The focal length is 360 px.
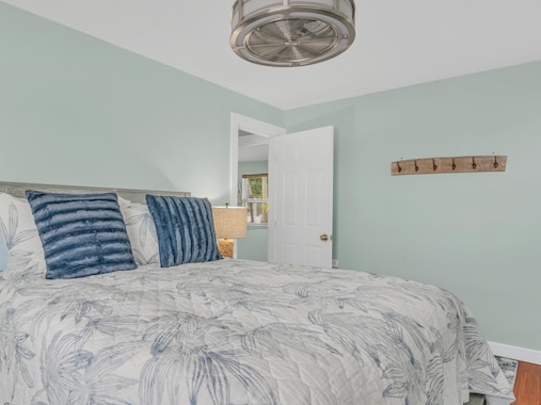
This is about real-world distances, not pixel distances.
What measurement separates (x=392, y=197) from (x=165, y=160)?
2.17m

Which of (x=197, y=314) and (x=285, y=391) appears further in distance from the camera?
(x=197, y=314)

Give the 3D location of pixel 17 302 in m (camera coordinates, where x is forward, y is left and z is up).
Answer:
(1.26, 0.94, -0.37)

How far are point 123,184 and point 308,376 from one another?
222 cm

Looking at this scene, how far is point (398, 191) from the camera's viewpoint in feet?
11.7

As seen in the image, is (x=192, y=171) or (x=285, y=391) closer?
(x=285, y=391)

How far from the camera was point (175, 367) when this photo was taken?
747 millimetres

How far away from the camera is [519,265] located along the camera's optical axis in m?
3.04

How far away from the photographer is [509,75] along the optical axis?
3112 millimetres

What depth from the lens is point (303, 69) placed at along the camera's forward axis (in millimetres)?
3077

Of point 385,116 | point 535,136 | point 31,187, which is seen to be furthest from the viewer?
point 385,116

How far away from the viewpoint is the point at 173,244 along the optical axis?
2.09 m

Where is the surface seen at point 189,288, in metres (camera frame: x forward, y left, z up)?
(1.46, 0.34, -0.36)

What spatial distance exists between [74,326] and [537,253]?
10.9ft

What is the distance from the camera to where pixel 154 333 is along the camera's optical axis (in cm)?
91

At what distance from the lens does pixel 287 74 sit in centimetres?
319

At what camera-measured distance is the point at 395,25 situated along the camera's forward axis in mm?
2370

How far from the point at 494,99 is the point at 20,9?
3513mm

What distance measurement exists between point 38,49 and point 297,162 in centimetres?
253

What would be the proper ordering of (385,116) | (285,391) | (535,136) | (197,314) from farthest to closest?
(385,116), (535,136), (197,314), (285,391)

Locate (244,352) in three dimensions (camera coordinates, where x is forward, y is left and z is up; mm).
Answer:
(802, 59, -340)

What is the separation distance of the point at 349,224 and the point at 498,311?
1.46m
